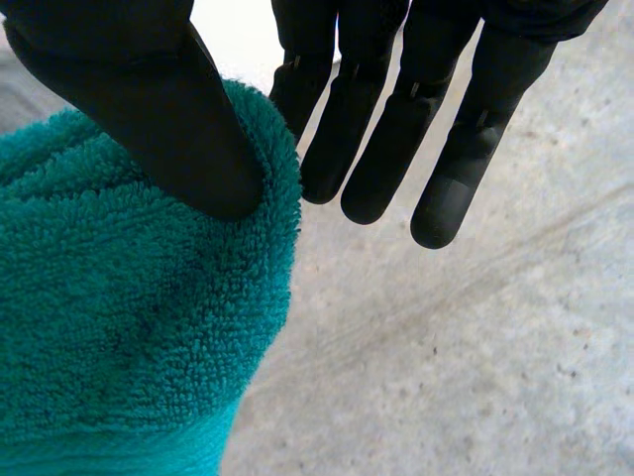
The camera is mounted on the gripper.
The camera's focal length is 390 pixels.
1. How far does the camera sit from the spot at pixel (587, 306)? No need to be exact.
Approx. 562 millimetres.
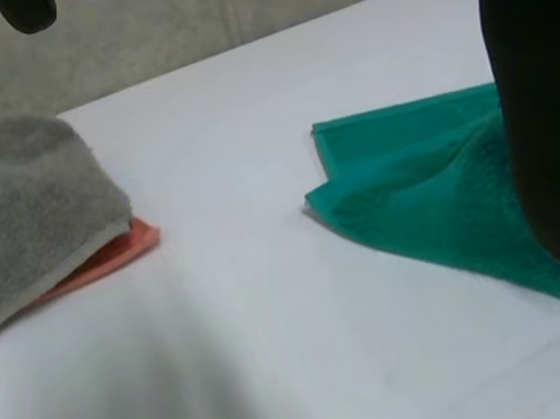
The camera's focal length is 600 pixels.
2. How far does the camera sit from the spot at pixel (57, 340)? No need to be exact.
Approx. 321 millimetres.
